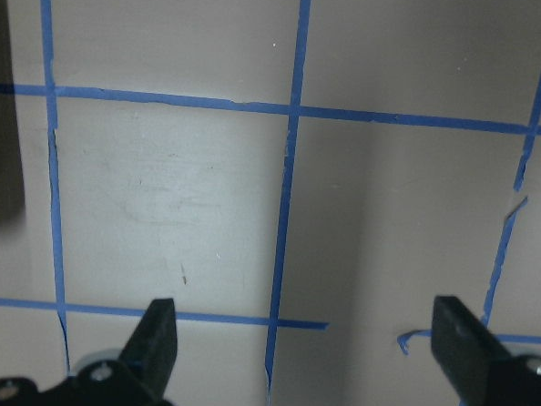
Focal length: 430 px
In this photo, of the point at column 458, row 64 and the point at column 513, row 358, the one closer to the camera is the point at column 513, row 358.
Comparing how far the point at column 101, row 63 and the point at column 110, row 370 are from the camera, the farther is the point at column 101, row 63.
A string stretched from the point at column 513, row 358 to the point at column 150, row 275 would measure 41.6 cm.
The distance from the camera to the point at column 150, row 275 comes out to 47.4 cm.
